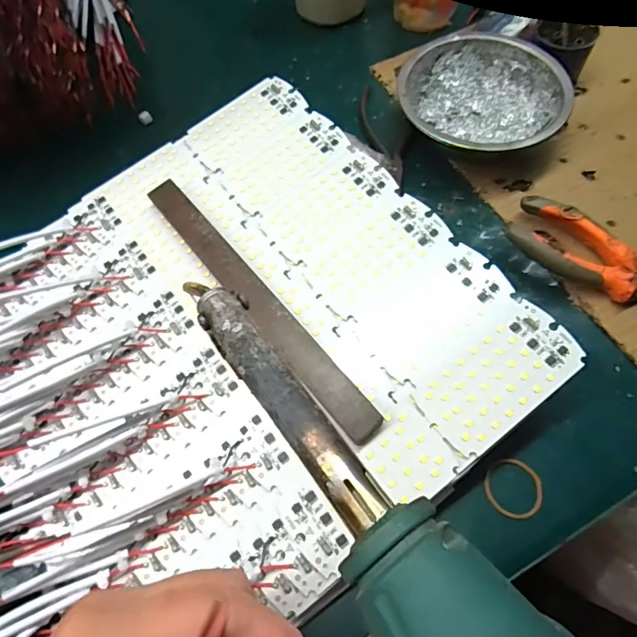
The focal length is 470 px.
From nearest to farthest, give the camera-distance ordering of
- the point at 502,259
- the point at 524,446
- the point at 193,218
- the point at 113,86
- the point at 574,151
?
the point at 524,446 < the point at 193,218 < the point at 502,259 < the point at 574,151 < the point at 113,86

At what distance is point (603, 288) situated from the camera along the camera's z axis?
12.26 inches

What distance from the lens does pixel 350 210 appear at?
30.5 cm

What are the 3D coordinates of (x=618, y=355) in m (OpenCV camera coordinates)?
(0.193, 0.024, 0.300)

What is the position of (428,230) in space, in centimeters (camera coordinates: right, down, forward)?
(6.8, -5.4, 29.0)

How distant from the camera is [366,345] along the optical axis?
27.0cm

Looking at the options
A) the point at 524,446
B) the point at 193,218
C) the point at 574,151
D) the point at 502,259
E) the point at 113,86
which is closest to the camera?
the point at 524,446

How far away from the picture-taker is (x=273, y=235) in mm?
305

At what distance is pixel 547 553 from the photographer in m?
0.251

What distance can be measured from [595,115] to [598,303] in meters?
0.182

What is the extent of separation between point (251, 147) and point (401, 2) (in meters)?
0.241

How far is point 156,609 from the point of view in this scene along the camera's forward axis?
0.472 feet

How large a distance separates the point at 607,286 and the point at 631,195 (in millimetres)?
98

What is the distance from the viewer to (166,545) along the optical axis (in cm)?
24.7

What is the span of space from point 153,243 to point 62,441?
5.33 inches

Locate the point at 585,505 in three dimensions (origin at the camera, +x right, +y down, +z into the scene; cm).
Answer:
(14.9, 10.4, 26.1)

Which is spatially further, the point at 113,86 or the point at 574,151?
the point at 113,86

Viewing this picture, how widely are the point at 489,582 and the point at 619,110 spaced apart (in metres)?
0.429

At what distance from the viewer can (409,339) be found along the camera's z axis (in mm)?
267

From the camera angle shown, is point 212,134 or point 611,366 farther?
point 212,134

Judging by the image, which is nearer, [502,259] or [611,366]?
[611,366]

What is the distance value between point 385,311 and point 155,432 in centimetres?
15.0

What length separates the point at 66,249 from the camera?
325 millimetres
